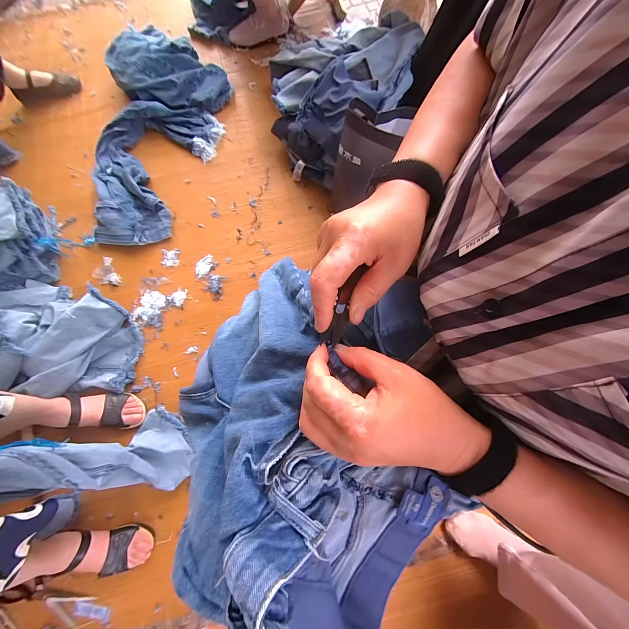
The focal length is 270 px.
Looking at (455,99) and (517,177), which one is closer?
(517,177)

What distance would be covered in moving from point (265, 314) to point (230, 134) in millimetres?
975

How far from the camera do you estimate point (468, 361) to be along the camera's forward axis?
0.20 m

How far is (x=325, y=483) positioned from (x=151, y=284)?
852mm

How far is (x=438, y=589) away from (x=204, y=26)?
2.02 m

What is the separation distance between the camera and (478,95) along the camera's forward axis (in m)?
0.25

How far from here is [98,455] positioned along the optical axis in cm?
55.9

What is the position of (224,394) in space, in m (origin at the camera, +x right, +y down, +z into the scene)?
(-0.117, 0.104, 0.358)

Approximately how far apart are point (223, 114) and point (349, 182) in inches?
27.05

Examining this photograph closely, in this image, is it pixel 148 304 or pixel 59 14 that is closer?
pixel 148 304

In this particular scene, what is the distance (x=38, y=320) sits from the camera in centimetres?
74.8

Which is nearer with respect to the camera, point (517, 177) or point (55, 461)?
point (517, 177)

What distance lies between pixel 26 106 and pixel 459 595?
2.12m

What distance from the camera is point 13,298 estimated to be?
0.80m

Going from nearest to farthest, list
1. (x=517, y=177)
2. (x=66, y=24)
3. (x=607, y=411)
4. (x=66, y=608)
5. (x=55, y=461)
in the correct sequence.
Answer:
(x=607, y=411)
(x=517, y=177)
(x=55, y=461)
(x=66, y=608)
(x=66, y=24)

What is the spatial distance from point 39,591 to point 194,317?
765 mm

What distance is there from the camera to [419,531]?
0.30 meters

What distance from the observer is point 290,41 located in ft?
3.70

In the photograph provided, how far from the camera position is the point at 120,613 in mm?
672

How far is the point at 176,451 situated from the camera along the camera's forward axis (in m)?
0.71

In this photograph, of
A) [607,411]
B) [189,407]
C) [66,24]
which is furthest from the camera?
[66,24]

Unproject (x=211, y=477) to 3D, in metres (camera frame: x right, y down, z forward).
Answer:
(-0.119, 0.188, 0.317)

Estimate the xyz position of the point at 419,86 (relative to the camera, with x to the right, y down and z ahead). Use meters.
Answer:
(0.262, -0.569, 0.684)
